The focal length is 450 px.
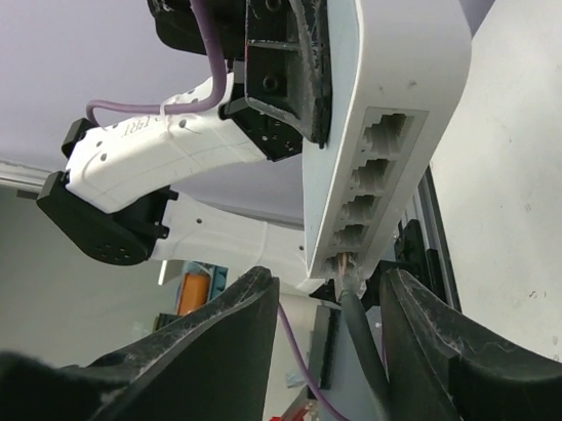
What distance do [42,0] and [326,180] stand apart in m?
0.665

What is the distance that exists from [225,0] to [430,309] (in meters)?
0.209

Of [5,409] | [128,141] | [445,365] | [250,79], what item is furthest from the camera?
[128,141]

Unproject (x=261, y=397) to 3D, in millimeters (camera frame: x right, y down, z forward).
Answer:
(-5, 47, 111)

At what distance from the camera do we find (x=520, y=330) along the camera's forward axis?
380 millimetres

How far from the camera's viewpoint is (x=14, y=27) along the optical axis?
0.663m

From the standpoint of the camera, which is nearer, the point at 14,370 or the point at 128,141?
the point at 14,370

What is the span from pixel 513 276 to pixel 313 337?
648 mm

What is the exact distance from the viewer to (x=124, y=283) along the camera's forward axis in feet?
9.927

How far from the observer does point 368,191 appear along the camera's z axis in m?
0.111

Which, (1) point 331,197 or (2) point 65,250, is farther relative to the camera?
(2) point 65,250

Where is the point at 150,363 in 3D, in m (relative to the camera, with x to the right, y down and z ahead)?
(-0.020, 0.023, 0.070)

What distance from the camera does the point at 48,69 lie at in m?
0.705

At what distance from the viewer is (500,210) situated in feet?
1.449

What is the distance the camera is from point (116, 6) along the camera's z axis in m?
0.628

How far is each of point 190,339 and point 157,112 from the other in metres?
0.322

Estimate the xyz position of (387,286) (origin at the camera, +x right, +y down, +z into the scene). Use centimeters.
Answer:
(3.0, 2.1, 12.0)

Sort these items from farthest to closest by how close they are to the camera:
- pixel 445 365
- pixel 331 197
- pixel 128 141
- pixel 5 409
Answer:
pixel 128 141 → pixel 331 197 → pixel 445 365 → pixel 5 409

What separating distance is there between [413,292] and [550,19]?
446mm

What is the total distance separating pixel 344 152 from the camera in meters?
0.101

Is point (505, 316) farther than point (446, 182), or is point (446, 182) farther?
point (446, 182)

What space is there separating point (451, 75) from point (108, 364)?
78mm

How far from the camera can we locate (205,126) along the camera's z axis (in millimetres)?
335
